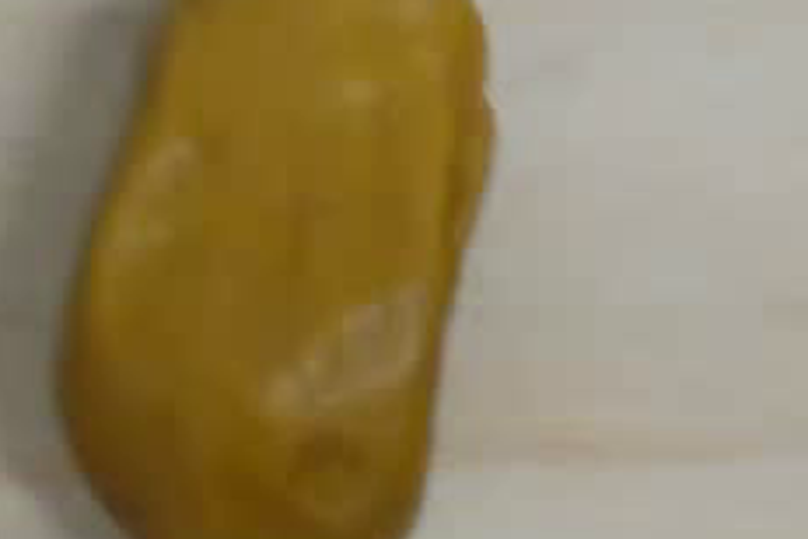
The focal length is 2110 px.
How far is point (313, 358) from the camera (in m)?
0.277
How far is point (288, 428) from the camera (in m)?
0.275
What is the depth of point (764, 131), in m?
0.324
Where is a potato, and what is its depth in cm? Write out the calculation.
Position in the image: (281, 264)
Endpoints: (89, 225), (452, 299)
Span in the image = sqrt((452 - 89)^2 + (299 - 225)^2) = 370 px
Real span: about 5.0 cm
Depth = focal length * real span / span in the image = 2110 * 5.0 / 370 = 28.5 cm
